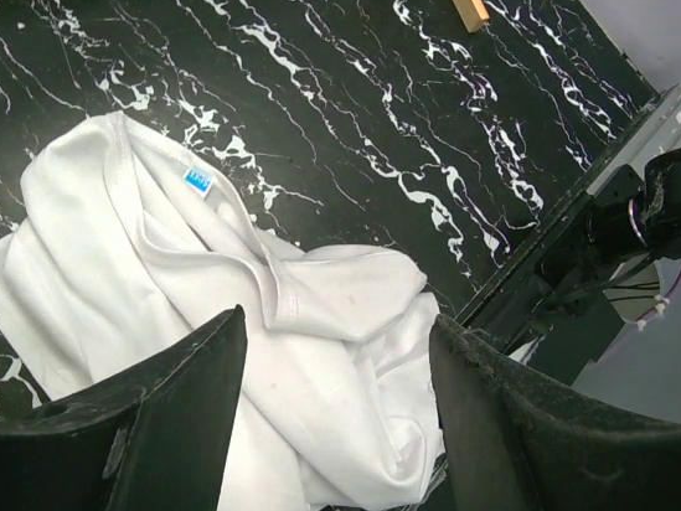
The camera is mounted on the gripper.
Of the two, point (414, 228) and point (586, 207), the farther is point (586, 207).
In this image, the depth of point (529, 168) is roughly 20.4 inches.
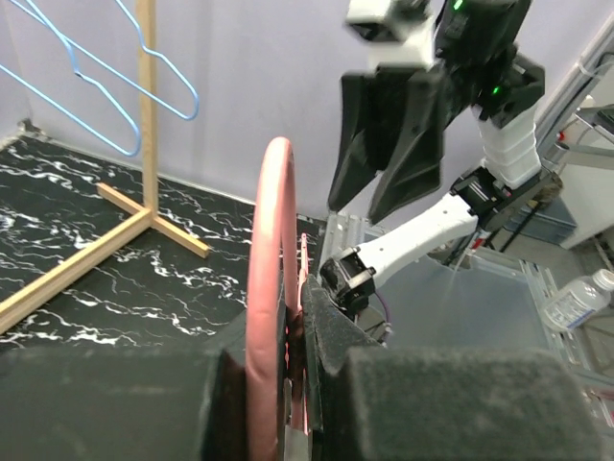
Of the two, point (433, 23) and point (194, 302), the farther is point (194, 302).
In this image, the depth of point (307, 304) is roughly 4.2 inches.
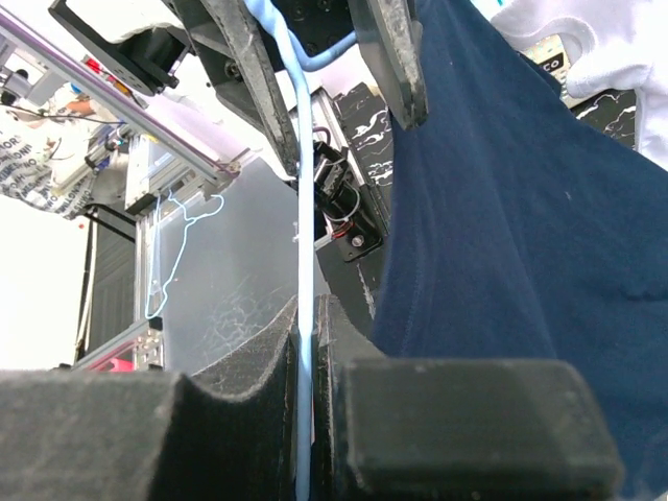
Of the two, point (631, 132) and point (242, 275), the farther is point (242, 275).
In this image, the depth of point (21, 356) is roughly 84.3 inches.
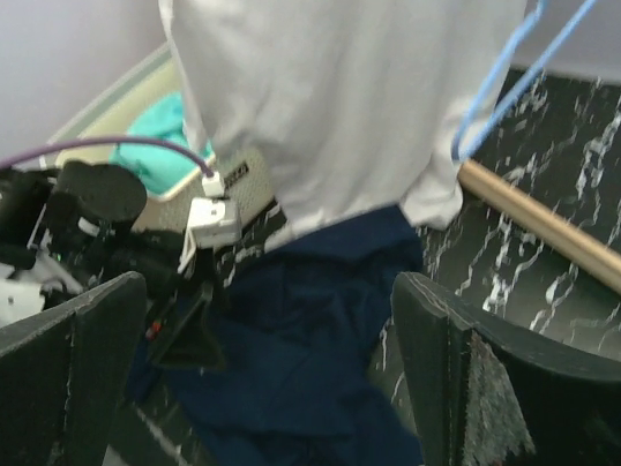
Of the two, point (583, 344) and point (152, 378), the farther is point (152, 378).
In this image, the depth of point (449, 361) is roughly 4.0 inches.
